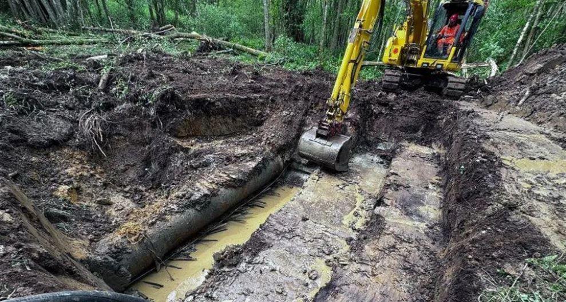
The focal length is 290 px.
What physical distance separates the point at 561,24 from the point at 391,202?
488 inches

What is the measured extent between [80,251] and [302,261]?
249cm

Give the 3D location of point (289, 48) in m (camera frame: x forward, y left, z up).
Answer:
(11.81, -0.28, 4.11)

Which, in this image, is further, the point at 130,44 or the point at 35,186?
the point at 130,44

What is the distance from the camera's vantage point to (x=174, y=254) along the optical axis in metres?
3.99

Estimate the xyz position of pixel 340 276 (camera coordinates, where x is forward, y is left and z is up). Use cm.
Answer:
(328, -65, -140)

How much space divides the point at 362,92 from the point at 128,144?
6.06 m

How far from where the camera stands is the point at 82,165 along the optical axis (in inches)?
166

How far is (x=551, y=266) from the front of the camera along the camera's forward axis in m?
2.32

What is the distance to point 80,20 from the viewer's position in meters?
10.6

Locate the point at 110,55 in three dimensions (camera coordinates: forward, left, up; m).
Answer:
(7.32, 4.32, 2.39)

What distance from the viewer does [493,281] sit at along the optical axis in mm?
2342

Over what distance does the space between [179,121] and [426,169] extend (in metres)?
4.57

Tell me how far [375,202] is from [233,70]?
4.98m

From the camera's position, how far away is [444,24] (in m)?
7.56

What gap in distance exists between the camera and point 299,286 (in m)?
3.28

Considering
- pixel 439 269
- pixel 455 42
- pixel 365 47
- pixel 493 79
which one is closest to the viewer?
pixel 439 269

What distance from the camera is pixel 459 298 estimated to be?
2402mm

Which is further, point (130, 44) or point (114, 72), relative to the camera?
point (130, 44)

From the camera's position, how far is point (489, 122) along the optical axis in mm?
5820

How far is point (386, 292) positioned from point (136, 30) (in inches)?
500

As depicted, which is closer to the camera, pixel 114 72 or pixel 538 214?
pixel 538 214

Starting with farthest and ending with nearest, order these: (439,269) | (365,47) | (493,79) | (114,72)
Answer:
(493,79)
(114,72)
(365,47)
(439,269)
